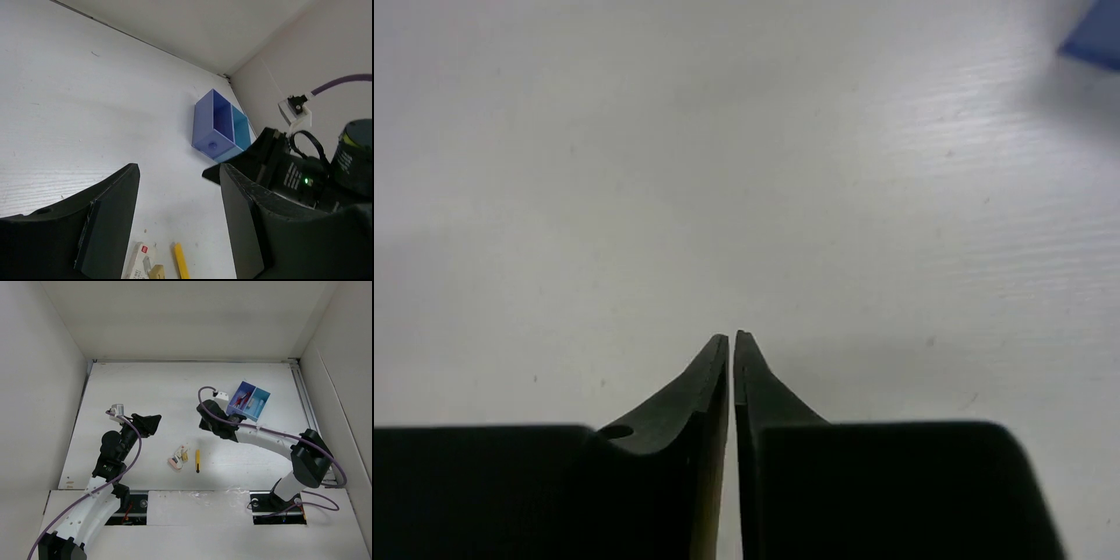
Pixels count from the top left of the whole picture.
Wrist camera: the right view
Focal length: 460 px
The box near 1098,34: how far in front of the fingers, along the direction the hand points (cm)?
~10.2 centimeters
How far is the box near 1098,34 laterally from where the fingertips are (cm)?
13.8 centimeters right
